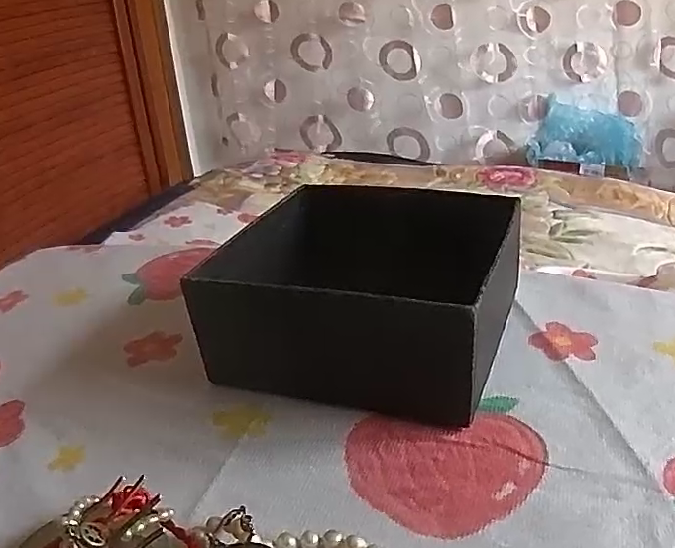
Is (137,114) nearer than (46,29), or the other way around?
(46,29)

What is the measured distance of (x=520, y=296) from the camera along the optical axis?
335mm

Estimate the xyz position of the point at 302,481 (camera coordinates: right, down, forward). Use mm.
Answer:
(-13, 78, 221)

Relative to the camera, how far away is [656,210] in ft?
3.95

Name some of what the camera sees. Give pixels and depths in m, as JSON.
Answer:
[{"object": "black box", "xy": [356, 312], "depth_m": 0.232}]

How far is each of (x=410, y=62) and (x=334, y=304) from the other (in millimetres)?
1993

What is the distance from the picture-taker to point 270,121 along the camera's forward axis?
232.4 cm

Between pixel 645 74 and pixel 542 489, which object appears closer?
pixel 542 489

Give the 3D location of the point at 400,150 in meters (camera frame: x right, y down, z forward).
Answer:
(0.230, -0.461, 2.207)

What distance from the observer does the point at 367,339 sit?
0.773 feet

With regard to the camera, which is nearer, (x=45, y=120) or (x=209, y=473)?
(x=209, y=473)

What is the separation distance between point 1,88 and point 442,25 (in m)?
1.45

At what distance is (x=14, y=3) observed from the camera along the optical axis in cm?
98.8

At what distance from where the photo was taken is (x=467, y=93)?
204.1 cm

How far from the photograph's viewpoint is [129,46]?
4.298 ft

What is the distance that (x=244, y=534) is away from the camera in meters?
0.18

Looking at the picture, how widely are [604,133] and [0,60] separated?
172.6 cm

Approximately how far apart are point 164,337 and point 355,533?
18.1 centimetres
